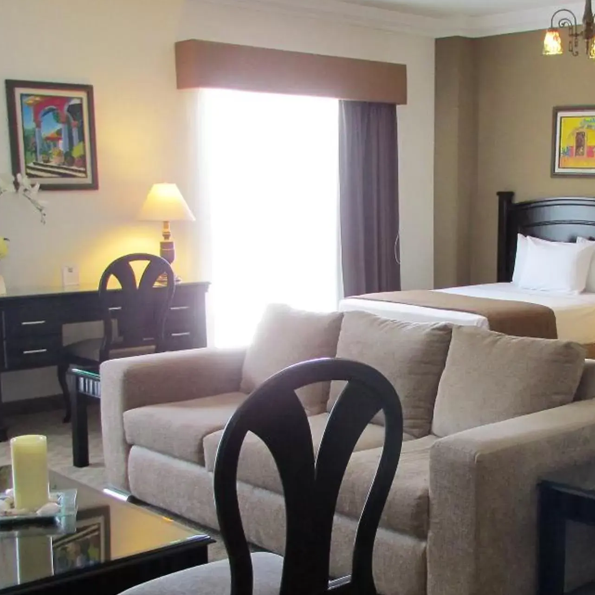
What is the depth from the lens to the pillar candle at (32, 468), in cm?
291.0
